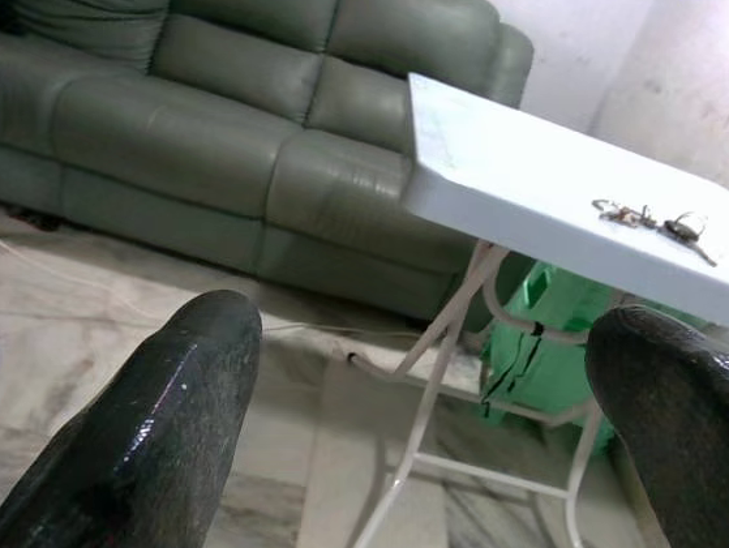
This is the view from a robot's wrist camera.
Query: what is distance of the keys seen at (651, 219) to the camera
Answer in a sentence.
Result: The estimated depth of the keys seen at (651, 219) from the camera is 54.3 centimeters.
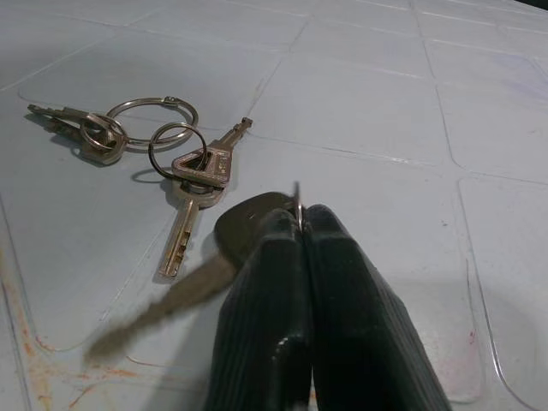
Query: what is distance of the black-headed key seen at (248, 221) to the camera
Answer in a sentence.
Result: The estimated depth of the black-headed key seen at (248, 221) from the camera is 12.6 centimeters.
